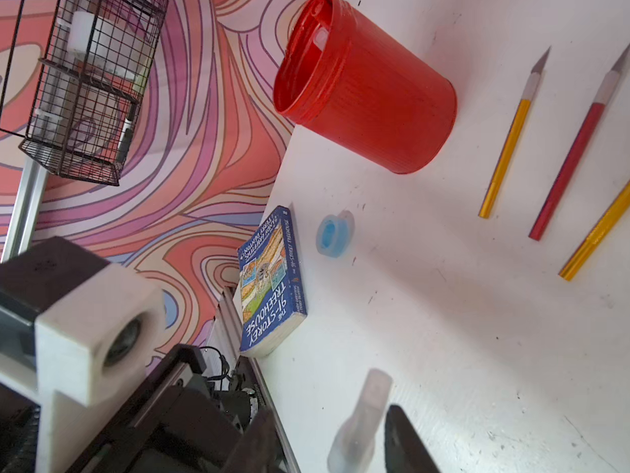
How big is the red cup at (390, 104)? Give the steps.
Physical size ≈ 18.2 cm
Opposite edges: (289, 42), (446, 139)
Size in pixels = √((446 - 289)² + (139 - 42)²) = 185 px
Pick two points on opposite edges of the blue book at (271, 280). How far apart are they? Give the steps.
Physical size ≈ 21.2 cm
Opposite edges: (271, 213), (273, 349)
Size in pixels = √((273 - 271)² + (349 - 213)²) = 136 px
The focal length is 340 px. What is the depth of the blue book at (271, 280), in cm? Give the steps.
Distance = focal length × physical size / size in pixels = 340 × 21.2 / 136 = 53.0 cm
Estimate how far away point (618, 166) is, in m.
0.219
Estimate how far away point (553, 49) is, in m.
0.274
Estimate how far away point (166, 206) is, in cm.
67.3
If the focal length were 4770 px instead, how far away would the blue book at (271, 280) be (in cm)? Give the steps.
Distance = focal length × physical size / size in pixels = 4770 × 21.2 / 136 = 743.6 cm
